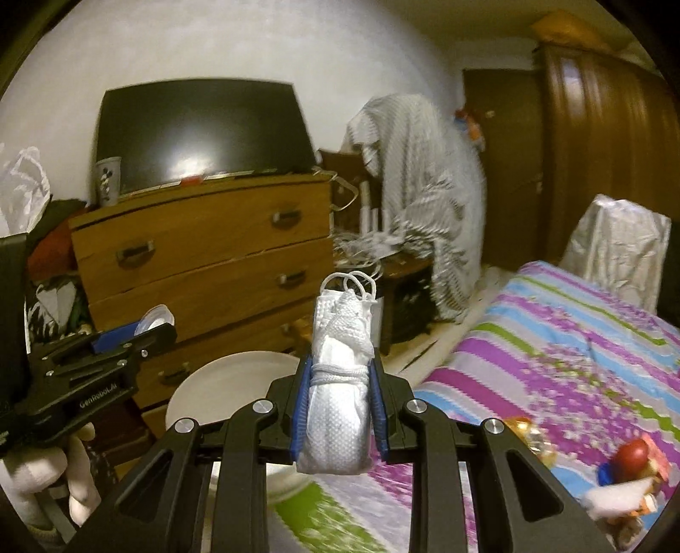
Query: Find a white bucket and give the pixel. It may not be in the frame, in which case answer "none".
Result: (221,383)
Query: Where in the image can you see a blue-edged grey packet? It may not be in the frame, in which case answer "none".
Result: none
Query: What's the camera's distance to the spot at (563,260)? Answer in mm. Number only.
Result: 1325
